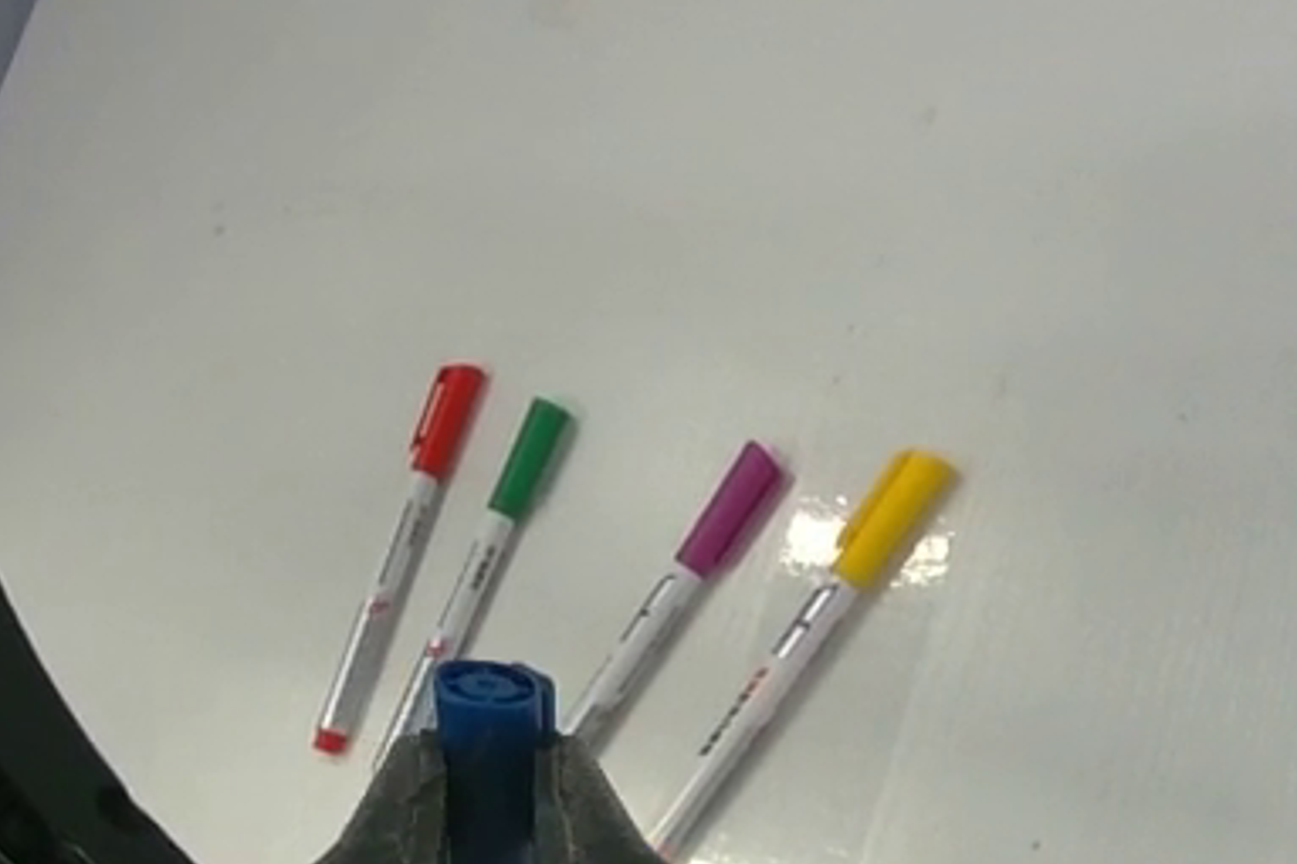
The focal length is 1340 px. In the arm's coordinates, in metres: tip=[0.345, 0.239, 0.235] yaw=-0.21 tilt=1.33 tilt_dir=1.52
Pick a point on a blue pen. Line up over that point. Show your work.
Blue pen: at (492, 709)
Where the gripper would land: (492, 765)
Offset right in the image ≈ 0.007 m
Offset up in the image ≈ 0.002 m
Image right, in the arm's axes = (cos(yaw), sin(yaw)) = (cos(-0.21), sin(-0.21)) = (0.978, -0.208)
Image up, in the arm's axes = (-sin(yaw), cos(yaw)) = (0.208, 0.978)
Move = offset right * image right + offset up * image up = 0.007 * (0.978, -0.208) + 0.002 * (0.208, 0.978) = (0.007, 0.000) m
Target = tip + move = (0.345, 0.239) + (0.007, 0.000) = (0.352, 0.239) m
Length of the move = sqrt(0.007^2 + 0.000^2) = 0.007 m
Lined up before moving (within 0.02 m)? 0.007 < 0.02, so yes
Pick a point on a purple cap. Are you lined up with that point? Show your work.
Purple cap: at (733, 513)
Where the gripper would land: (492, 765)
Offset right in the image ≈ -0.056 m (measured parallel to the ground, though from here the point appears right of the landing spot)
Offset up in the image ≈ 0.134 m
Image right, in the arm's axes = (cos(yaw), sin(yaw)) = (cos(-0.21), sin(-0.21)) = (0.978, -0.208)
Image up, in the arm's axes = (-sin(yaw), cos(yaw)) = (0.208, 0.978)
Move = offset right * image right + offset up * image up = -0.056 * (0.978, -0.208) + 0.134 * (0.208, 0.978) = (-0.027, 0.143) m
Target = tip + move = (0.345, 0.239) + (-0.027, 0.143) = (0.318, 0.382) m
Length of the move = sqrt((-0.027)^2 + 0.143^2) = 0.146 m
Lined up (within 0.02 m)? 0.146 >= 0.02, so no
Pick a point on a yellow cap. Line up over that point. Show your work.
Yellow cap: at (912, 479)
Where the gripper would land: (492, 765)
Offset right in the image ≈ -0.004 m
Offset up in the image ≈ 0.130 m
Image right, in the arm's axes = (cos(yaw), sin(yaw)) = (cos(-0.21), sin(-0.21)) = (0.978, -0.208)
Image up, in the arm's axes = (-sin(yaw), cos(yaw)) = (0.208, 0.978)
Move = offset right * image right + offset up * image up = -0.004 * (0.978, -0.208) + 0.130 * (0.208, 0.978) = (0.023, 0.128) m
Target = tip + move = (0.345, 0.239) + (0.023, 0.128) = (0.368, 0.367) m
Length of the move = sqrt(0.023^2 + 0.128^2) = 0.130 m
Lined up before moving (within 0.02 m)? 0.130 >= 0.02, so no
